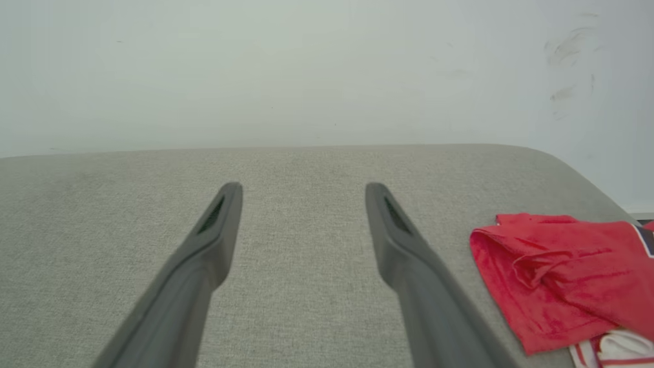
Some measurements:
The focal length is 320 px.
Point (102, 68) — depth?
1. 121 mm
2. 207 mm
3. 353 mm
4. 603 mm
4.
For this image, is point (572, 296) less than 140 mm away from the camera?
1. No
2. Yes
1.
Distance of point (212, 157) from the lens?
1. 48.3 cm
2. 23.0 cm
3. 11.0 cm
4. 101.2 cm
1.
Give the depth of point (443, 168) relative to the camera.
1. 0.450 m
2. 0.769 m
1.
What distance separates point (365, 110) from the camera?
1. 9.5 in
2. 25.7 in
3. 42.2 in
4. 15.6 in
2.
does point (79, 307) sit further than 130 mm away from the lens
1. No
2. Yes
2.
